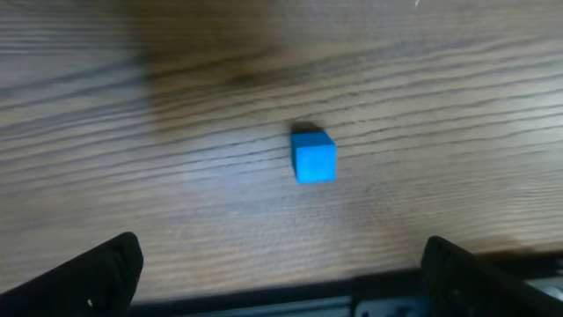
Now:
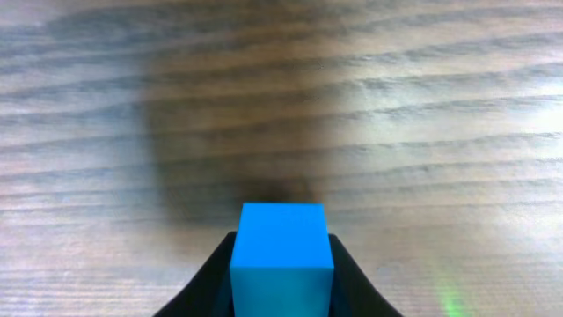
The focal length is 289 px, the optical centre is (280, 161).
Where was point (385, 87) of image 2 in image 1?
[358, 96]
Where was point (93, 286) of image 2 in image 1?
[217, 216]
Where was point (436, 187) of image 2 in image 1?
[387, 140]
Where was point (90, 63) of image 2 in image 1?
[241, 95]
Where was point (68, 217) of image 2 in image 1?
[215, 171]
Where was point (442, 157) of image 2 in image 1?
[386, 124]
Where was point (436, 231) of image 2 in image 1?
[391, 163]
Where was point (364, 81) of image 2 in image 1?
[349, 94]
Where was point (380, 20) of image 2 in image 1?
[353, 71]
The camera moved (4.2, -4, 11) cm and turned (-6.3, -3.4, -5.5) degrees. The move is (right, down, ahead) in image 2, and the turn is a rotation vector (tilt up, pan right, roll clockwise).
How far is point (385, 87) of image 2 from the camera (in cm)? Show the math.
In image 1: (358, 96)
Lens distortion: small
Without the rotation = (358, 96) rotated by (6.3, 3.4, 5.5) degrees = (387, 69)
Parallax in y = 69 − 87 = -18 px
Pixels from centre = 69 − 161 = -92 px
Depth = (focal length × move down − pixels from centre × move ahead) / parallax = (289 × (-4) − (-92) × 11) / (-18) = (-1156 − (-1012)) / (-18) = -144 / (-18) = 8.0 cm
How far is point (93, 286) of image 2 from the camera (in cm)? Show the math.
In image 1: (217, 216)
Lens distortion: small
Without the rotation = (217, 216) rotated by (6.3, 3.4, 5.5) degrees = (232, 178)
Parallax in x = 232 − 93 = 139 px
Pixels from centre = 232 − 280 = -48 px
Depth = (focal length × move right − pixels from centre × move ahead) / parallax = (289 × 4.2 − (-48) × 11) / 139 = (1213.8 − (-528)) / 139 = 1741.8 / 139 = 12.5 cm
